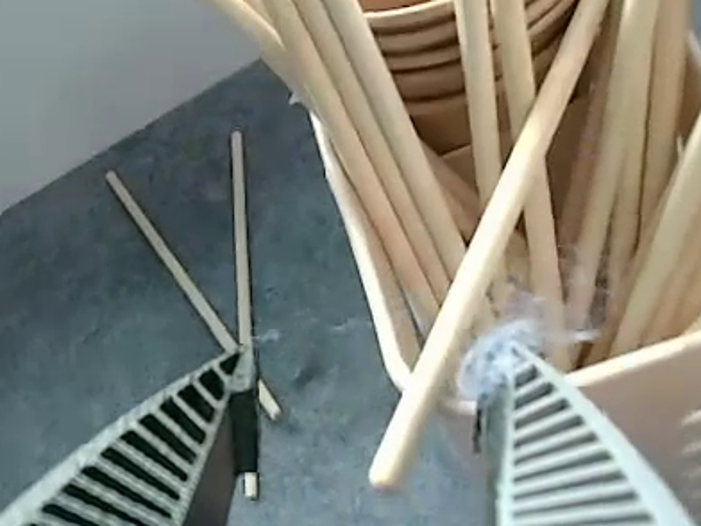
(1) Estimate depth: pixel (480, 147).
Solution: 0.166 meters
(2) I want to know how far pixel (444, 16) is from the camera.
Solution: 0.152 meters
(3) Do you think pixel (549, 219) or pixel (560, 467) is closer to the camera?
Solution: Pixel (560, 467)
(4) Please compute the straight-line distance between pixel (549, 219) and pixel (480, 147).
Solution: 0.020 meters
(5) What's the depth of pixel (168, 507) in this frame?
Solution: 0.097 meters
